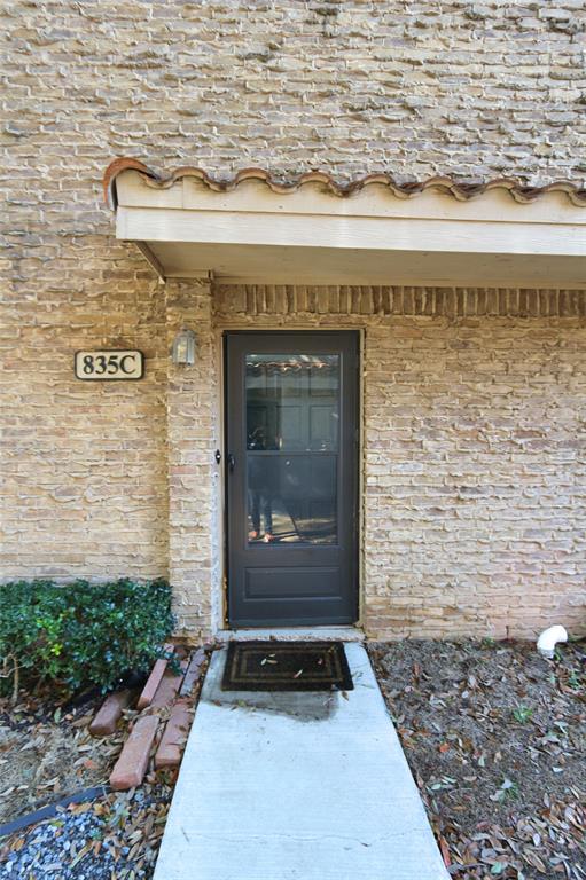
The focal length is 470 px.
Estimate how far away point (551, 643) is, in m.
3.38
